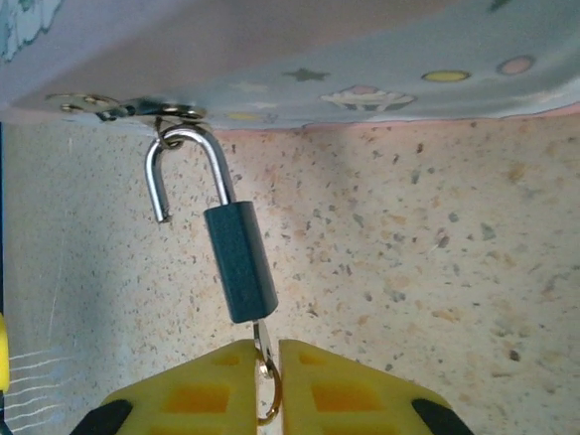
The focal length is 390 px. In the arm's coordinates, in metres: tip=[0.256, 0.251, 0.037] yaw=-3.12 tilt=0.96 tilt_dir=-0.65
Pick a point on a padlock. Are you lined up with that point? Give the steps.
Padlock: pixel (232, 223)
Going straight down, the gripper lands at: (341, 340)
Gap right in the image: about 0.004 m
Gap up in the image: about 0.032 m
Image right, in the arm's axes = (cos(yaw), sin(yaw)) = (cos(-3.12), sin(-3.12)) = (-1.000, -0.022)
Image up, in the arm's axes = (-sin(yaw), cos(yaw)) = (0.022, -1.000)
Move = gap right * image right + gap up * image up = 0.004 * (-1.000, -0.022) + 0.032 * (0.022, -1.000) = (-0.003, -0.032) m
Target = tip + move = (0.256, 0.251) + (-0.003, -0.032) = (0.253, 0.219) m
Length of the move = sqrt((-0.003)^2 + (-0.032)^2) = 0.032 m
Lined up (within 0.02 m)? 0.032 >= 0.02, so no
